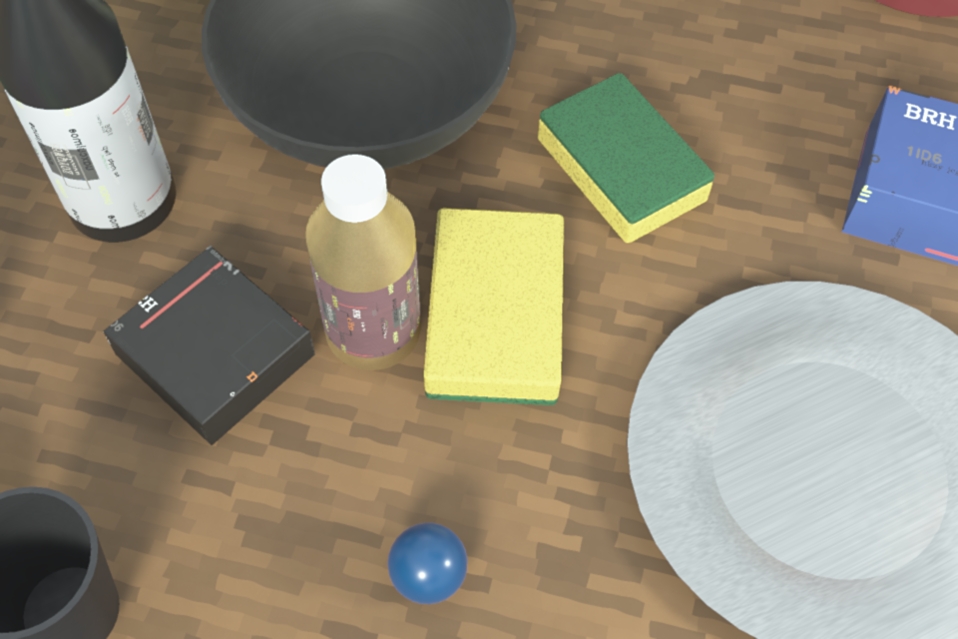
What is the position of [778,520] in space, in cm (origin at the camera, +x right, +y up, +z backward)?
(15.8, -10.6, -60.4)

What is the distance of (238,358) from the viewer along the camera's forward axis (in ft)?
2.034

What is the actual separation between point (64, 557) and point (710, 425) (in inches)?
13.55

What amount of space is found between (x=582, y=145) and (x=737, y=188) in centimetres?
10.3

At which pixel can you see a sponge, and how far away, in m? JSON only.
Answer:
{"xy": [495, 308], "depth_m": 0.641}

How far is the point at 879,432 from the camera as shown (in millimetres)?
630

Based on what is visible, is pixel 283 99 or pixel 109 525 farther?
pixel 283 99

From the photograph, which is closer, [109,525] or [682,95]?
[109,525]

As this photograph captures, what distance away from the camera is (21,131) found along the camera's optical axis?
73.3 cm

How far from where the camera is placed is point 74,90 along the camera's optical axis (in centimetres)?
57.9

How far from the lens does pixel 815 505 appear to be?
608mm

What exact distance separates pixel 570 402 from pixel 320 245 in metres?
0.171

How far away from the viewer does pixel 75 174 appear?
63.3 centimetres

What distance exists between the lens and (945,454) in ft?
2.046

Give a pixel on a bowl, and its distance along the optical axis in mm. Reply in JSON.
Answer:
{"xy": [358, 72], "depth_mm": 756}

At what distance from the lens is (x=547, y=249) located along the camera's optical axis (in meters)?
0.661

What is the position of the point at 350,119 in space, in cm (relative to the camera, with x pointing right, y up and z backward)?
(-8.2, 12.8, -73.6)

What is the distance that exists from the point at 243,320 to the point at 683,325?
245 mm

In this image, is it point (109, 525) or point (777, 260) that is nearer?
point (109, 525)
